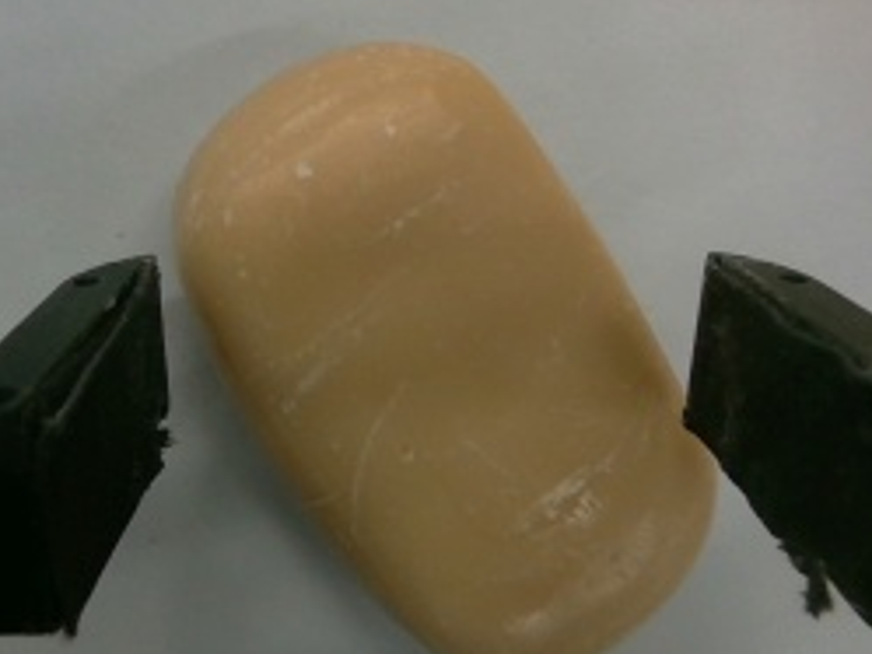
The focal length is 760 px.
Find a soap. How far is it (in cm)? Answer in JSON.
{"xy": [446, 368], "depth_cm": 9.2}
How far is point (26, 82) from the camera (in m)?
0.12
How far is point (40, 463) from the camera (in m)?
0.06
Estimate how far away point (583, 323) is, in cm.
9.7
